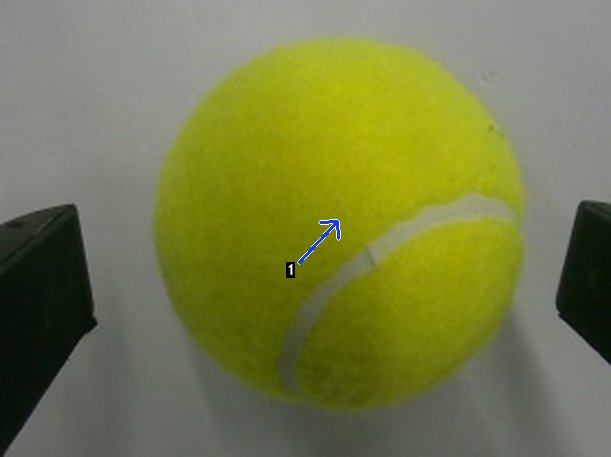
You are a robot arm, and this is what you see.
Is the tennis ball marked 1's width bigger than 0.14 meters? no
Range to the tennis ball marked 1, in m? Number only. 0.061
